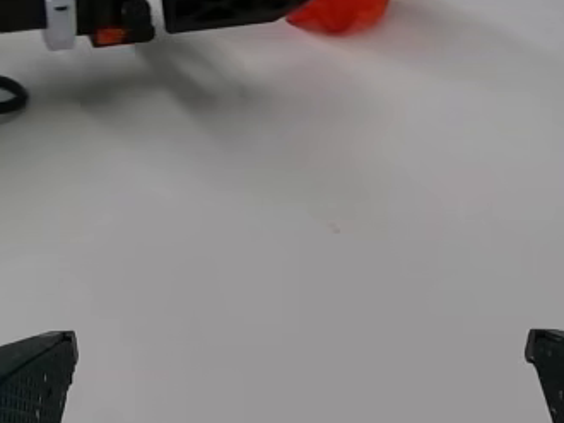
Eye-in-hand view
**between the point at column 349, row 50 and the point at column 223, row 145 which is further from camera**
the point at column 349, row 50

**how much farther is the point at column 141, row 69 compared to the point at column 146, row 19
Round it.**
approximately 5 centimetres

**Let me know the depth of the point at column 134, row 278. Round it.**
approximately 23 centimetres

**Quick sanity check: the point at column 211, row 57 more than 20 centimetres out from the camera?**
yes

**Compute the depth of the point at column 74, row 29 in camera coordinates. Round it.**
approximately 26 centimetres

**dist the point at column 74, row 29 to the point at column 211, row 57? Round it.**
approximately 8 centimetres

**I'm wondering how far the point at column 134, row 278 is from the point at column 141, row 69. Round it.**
approximately 13 centimetres

